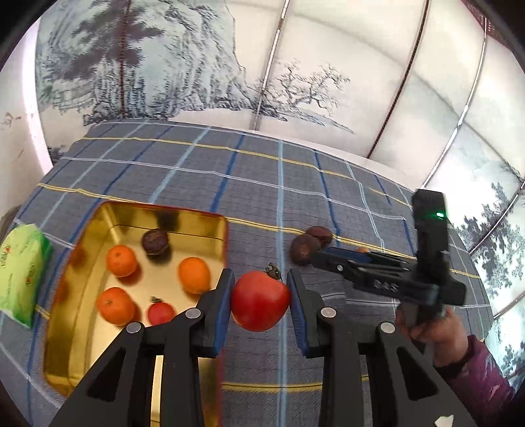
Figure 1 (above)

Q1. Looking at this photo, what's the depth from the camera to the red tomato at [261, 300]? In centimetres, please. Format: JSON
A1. {"answer_cm": 9.7}

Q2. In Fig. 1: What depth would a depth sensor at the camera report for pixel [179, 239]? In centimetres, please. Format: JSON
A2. {"answer_cm": 25.3}

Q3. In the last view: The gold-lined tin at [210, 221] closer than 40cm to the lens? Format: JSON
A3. {"answer": true}

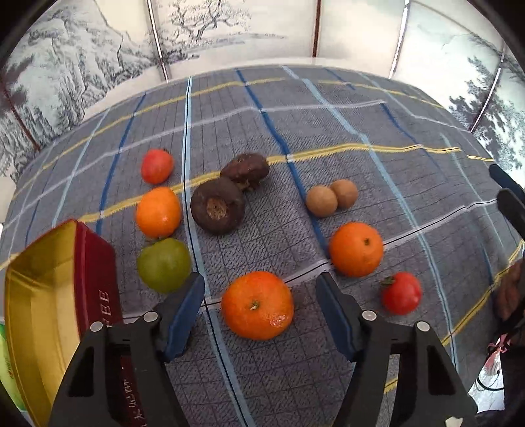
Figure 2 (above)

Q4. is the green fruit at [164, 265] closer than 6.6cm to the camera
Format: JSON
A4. {"answer": false}

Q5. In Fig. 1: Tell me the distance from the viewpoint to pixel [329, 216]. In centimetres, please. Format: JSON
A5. {"answer_cm": 35.1}

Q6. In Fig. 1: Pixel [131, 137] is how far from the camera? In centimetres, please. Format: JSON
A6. {"answer_cm": 41.1}

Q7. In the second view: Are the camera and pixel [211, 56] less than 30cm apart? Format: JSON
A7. {"answer": false}

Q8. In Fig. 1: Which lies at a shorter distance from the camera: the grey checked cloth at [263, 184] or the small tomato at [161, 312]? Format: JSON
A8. {"answer": "small tomato"}

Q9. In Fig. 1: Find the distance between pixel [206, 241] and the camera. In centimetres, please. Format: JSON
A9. {"answer_cm": 26.0}

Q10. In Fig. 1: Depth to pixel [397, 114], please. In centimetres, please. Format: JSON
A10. {"answer_cm": 59.4}

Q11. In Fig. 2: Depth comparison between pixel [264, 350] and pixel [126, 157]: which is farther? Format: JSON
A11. {"answer": "pixel [126, 157]"}

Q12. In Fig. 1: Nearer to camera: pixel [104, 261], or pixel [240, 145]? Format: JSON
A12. {"answer": "pixel [104, 261]"}

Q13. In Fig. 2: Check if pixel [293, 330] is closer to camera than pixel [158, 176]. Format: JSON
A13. {"answer": true}

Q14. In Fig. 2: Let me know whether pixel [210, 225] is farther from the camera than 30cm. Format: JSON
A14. {"answer": false}

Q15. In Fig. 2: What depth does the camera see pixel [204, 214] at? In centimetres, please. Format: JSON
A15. {"answer_cm": 13.7}

